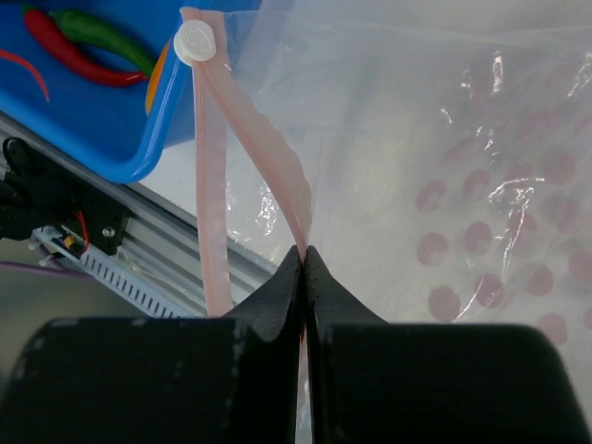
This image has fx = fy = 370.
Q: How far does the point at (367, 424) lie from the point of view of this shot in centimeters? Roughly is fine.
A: 3 cm
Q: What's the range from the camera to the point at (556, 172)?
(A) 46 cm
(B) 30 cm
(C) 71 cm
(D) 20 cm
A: (B)
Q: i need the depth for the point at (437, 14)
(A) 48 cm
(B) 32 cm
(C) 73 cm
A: (B)
